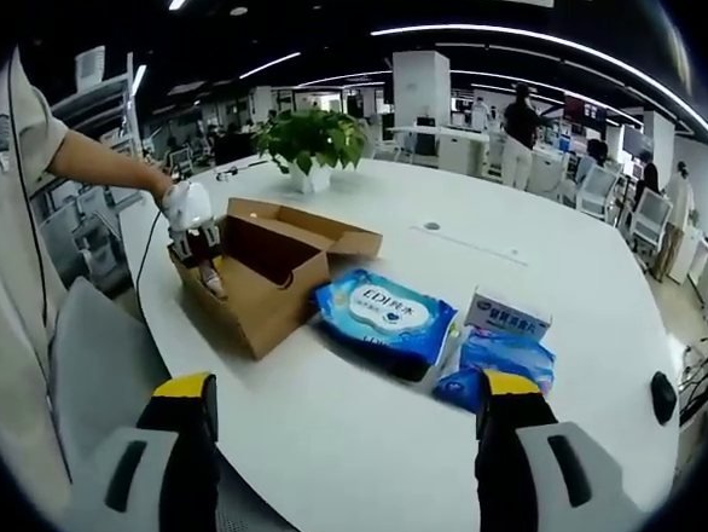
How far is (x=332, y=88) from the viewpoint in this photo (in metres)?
5.227

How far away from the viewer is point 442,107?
4615 mm

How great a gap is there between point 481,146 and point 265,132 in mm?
3130

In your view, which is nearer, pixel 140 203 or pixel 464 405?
pixel 464 405

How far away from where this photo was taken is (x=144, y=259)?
540mm

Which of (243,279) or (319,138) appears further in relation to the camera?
(319,138)

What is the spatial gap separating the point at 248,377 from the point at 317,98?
21.946ft

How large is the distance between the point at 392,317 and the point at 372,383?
85 millimetres

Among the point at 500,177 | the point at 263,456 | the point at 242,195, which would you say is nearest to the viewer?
the point at 263,456

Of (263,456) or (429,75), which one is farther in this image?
(429,75)

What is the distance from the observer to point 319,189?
0.847 meters

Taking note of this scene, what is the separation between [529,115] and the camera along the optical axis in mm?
1747

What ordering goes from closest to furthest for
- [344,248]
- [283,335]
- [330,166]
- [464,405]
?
[464,405], [283,335], [344,248], [330,166]

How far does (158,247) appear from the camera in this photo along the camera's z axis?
0.595 metres

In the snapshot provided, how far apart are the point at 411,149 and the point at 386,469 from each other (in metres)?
4.951

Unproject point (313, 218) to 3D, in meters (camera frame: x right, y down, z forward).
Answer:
(-0.091, -0.107, 0.560)

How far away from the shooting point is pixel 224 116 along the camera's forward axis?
504.5 cm

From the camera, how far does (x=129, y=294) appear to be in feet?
5.043

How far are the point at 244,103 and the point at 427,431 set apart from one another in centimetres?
719.9

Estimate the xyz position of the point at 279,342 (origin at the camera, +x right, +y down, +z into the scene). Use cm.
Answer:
(-10.1, 10.5, 32.7)

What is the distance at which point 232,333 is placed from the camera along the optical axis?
0.321 m

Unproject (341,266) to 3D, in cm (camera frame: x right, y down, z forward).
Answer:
(-2.4, 0.1, 47.3)

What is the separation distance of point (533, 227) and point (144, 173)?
91.4 cm
